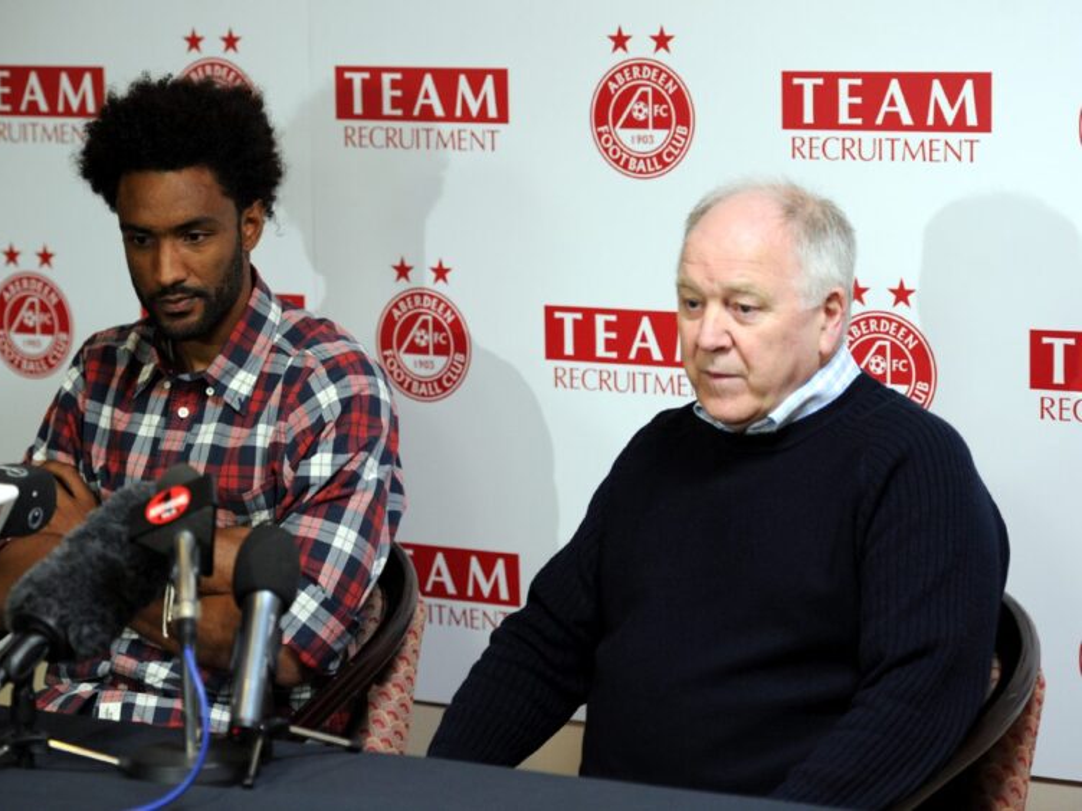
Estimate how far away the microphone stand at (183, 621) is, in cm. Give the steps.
Edges: (193, 533), (137, 778)
Physical span across the view ≈ 21.5 cm
Apparent span = √((193 - 137)² + (778 - 533)²) = 251 px
Focal length ≈ 3430 px
Depth = focal length · physical span / apparent span = 3430 · 21.5 / 251 = 293.8 cm
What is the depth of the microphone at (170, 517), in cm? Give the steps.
Edges: (201, 472), (201, 575)
Physical span across the view ≈ 8.5 cm
Apparent span = 575 - 472 = 103 px
Depth = focal length · physical span / apparent span = 3430 · 8.5 / 103 = 283.1 cm
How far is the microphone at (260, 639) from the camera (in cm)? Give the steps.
Edges: (270, 524), (255, 729)
Physical span across the view ≈ 16.9 cm
Apparent span = √((270 - 255)² + (729 - 524)²) = 206 px
Depth = focal length · physical span / apparent span = 3430 · 16.9 / 206 = 281.4 cm
